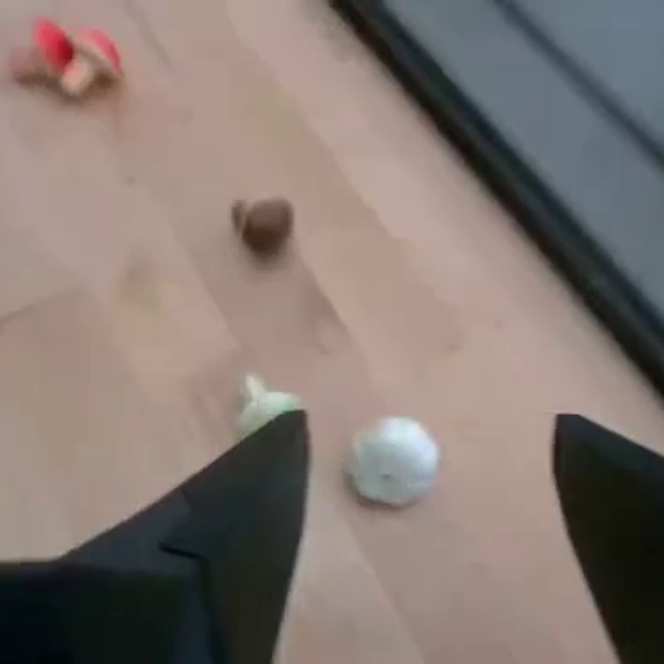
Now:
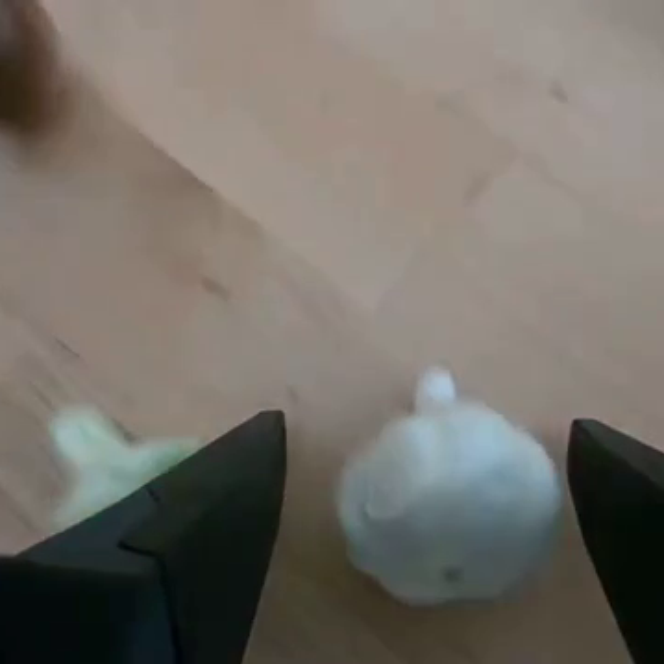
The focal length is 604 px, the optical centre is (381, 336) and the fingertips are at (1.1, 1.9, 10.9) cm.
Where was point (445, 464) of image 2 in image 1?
[397, 433]
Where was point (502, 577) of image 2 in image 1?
[405, 492]
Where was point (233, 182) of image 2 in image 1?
[345, 310]
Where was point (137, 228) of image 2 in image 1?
[297, 315]
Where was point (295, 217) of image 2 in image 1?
[366, 333]
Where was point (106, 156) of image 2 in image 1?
[293, 283]
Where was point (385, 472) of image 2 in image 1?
[374, 431]
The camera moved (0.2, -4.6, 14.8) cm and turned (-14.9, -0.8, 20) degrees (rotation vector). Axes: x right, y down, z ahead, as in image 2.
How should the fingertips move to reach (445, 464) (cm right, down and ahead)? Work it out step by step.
Same point in image 1: (397, 433)
Lens distortion: small
Without the rotation = (397, 433) rotated by (14.9, 0.8, -20) degrees = (410, 265)
Parallax in y = 265 − 464 = -199 px
Pixels from centre = 265 − 336 = -71 px
Depth = (focal length × move down − pixels from centre × move ahead) / parallax = (604 × (-4.6) − (-71) × 14.8) / (-199) = (-2778.4 − (-1050.8)) / (-199) = -1727.6 / (-199) = 8.7 cm
Right of the camera = (x − centre x) × depth / focal length = (445 − 381) × 8.7 / 604 = 0.9 cm
Down from the camera = (y − centre y) × depth / focal length = (464 − 336) × 8.7 / 604 = 1.8 cm
From the fingertips = (right, down, depth) − fingertips = (0.9, 1.8, 8.7) − (1.1, 1.9, 10.9) = (-0.2, -0.1, -2.2) cm
Would the fingertips close on that exact spot? yes
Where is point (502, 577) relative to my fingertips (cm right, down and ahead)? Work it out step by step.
Same point in image 1: (405, 492)
Lens distortion: small
Without the rotation = (405, 492) rotated by (14.9, 0.8, -20) degrees = (436, 316)
Parallax in y = 316 − 577 = -261 px
Pixels from centre = 316 − 336 = -20 px
Depth = (focal length × move down − pixels from centre × move ahead) / parallax = (604 × (-4.6) − (-20) × 14.8) / (-261) = (-2778.4 − (-296)) / (-261) = -2482.4 / (-261) = 9.5 cm
Right of the camera = (x − centre x) × depth / focal length = (502 − 381) × 9.5 / 604 = 1.9 cm
Down from the camera = (y − centre y) × depth / focal length = (577 − 336) × 9.5 / 604 = 3.8 cm
From the fingertips = (right, down, depth) − fingertips = (1.9, 3.8, 9.5) − (1.1, 1.9, 10.9) = (0.8, 1.9, -1.4) cm
Would the fingertips close on that exact spot? maybe
